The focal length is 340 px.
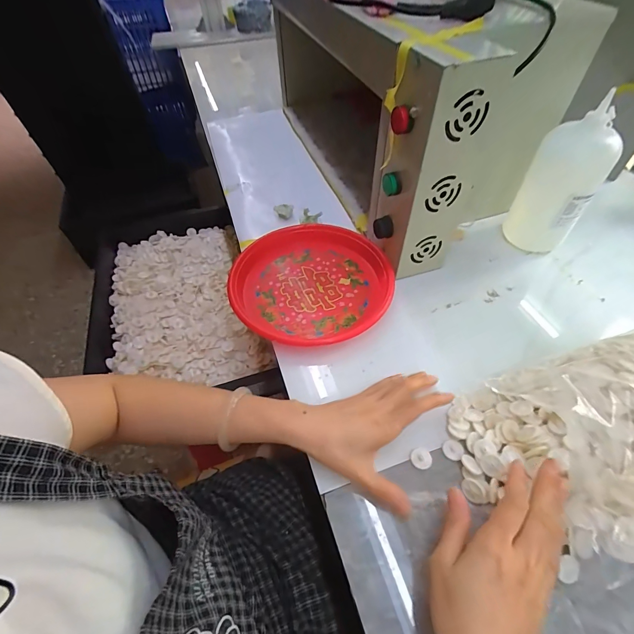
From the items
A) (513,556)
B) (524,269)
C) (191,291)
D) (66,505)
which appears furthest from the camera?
(191,291)

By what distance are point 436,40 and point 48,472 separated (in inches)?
20.35

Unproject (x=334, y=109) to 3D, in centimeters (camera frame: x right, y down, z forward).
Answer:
(4.6, -53.4, 86.6)

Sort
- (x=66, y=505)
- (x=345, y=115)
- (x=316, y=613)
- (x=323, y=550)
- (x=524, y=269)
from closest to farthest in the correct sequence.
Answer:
(x=66, y=505) → (x=316, y=613) → (x=323, y=550) → (x=524, y=269) → (x=345, y=115)

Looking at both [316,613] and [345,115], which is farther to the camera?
[345,115]

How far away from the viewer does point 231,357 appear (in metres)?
0.601

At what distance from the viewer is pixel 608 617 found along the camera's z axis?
27.9 cm

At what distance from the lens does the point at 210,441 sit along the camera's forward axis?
0.352 meters

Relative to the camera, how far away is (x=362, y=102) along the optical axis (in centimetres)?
86.3

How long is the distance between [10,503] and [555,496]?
386 mm

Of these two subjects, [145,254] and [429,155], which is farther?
[145,254]

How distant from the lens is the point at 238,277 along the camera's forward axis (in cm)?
49.5

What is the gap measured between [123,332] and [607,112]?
0.816 metres

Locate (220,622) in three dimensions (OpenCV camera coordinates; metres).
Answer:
(-0.074, 0.233, 0.257)

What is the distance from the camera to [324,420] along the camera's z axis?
34.7 cm

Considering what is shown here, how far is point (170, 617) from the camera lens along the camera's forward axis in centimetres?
23.5

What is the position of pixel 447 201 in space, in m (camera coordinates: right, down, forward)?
(0.168, -0.147, 0.432)

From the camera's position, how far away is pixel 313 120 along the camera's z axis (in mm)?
886

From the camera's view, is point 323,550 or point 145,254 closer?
point 323,550

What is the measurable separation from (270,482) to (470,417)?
27.4 centimetres

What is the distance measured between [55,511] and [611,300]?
673mm

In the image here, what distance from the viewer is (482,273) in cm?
52.3

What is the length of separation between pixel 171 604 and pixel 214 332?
1.440ft
